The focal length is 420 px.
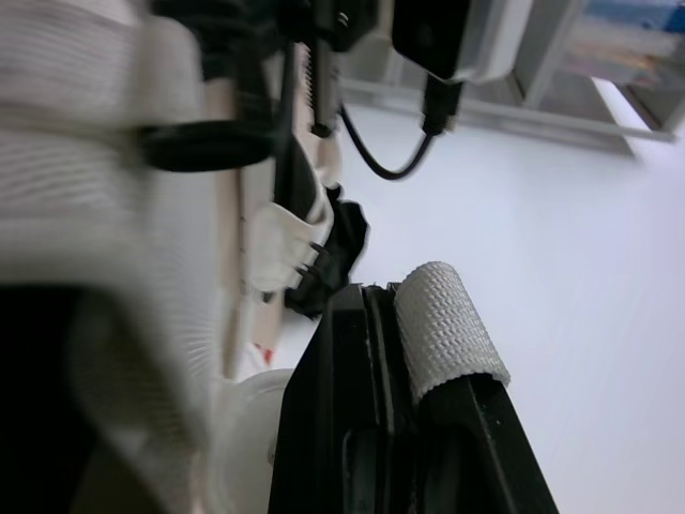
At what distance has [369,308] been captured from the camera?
74mm

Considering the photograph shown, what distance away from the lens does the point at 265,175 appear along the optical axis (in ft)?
0.97

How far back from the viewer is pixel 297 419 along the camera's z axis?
61 millimetres

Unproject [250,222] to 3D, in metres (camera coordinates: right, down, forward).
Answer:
(-0.074, -0.029, 0.328)

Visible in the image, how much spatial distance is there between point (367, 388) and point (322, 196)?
289mm

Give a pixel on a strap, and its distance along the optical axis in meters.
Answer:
(450, 333), 0.064 meters

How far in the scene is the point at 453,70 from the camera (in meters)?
0.15

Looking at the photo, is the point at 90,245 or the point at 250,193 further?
the point at 250,193

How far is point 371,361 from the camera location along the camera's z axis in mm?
64

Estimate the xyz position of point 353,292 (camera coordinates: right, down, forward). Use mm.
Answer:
(1, 6, 80)

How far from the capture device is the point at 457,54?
0.14 metres

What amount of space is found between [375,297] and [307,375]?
0.065 ft

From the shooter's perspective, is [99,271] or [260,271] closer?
[99,271]

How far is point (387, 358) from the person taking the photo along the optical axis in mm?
65

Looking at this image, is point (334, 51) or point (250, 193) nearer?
point (334, 51)

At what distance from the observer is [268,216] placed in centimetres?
32.5

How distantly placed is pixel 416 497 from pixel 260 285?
339mm
